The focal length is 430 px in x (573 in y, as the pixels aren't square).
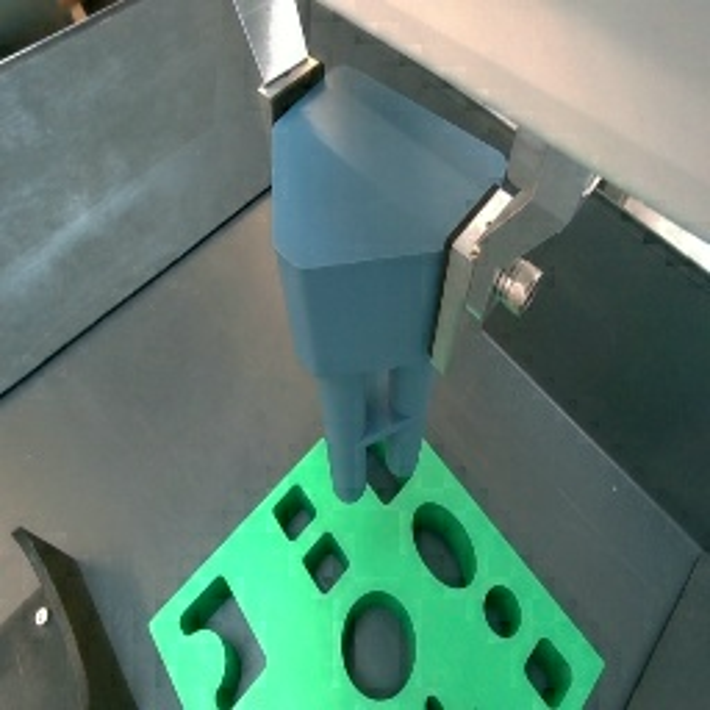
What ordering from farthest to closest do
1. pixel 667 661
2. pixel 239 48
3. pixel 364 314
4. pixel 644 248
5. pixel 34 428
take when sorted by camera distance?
pixel 239 48 > pixel 34 428 > pixel 667 661 > pixel 644 248 > pixel 364 314

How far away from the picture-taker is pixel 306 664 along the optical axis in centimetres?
30.0

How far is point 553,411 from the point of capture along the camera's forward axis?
0.431 meters

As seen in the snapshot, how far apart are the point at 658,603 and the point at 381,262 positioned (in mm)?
388

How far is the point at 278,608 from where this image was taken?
0.315m

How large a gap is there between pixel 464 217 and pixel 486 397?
13.46 inches

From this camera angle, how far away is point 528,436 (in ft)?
1.380

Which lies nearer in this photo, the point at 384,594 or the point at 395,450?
the point at 395,450

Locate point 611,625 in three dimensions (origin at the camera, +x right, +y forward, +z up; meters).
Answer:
(0.217, 0.351, -0.167)

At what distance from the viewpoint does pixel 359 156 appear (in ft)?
0.441

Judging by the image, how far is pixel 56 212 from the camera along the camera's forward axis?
0.440 meters

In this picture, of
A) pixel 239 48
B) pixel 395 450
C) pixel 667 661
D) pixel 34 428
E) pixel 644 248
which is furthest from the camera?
pixel 239 48

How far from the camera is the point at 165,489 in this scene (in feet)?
1.332

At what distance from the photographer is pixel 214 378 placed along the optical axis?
455mm

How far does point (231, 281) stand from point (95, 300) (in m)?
0.148

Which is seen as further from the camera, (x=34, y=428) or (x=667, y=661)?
(x=34, y=428)

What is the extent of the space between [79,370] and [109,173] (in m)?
0.163

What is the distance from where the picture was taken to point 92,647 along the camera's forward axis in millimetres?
321

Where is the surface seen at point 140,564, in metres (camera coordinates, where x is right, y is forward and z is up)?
(-0.182, 0.378, -0.139)

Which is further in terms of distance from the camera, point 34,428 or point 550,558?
point 34,428

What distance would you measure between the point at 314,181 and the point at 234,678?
304 millimetres

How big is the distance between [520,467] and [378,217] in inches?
13.46

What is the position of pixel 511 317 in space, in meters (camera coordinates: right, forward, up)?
(0.165, 0.432, 0.028)
